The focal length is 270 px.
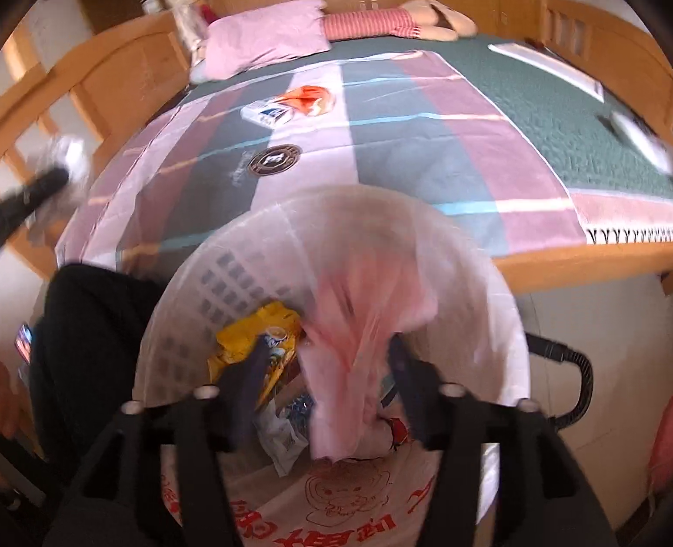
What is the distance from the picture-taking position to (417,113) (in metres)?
0.367

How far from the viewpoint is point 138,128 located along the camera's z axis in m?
0.624

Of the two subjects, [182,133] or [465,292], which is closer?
[465,292]

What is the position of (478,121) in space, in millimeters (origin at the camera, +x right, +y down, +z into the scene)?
(233, -246, 338)

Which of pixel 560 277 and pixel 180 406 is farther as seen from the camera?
pixel 560 277

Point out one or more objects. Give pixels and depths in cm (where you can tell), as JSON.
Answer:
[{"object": "pink wrapper", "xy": [357, 321]}, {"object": "lined trash bin", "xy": [231, 268], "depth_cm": 24.5}]

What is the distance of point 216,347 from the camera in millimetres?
251

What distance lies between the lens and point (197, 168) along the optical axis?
1.295ft

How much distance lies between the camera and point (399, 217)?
0.179 meters

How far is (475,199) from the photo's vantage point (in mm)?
261

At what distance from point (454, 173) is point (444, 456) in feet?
1.006

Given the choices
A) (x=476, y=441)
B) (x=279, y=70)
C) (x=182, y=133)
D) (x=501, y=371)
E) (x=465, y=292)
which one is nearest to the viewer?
(x=476, y=441)

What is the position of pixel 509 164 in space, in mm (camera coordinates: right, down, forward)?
(230, -144, 280)

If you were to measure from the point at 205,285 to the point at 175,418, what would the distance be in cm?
19.0

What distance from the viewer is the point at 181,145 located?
0.475 m

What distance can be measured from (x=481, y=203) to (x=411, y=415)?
0.257 meters

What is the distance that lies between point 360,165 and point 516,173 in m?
0.207

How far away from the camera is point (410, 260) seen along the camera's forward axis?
7.45 inches
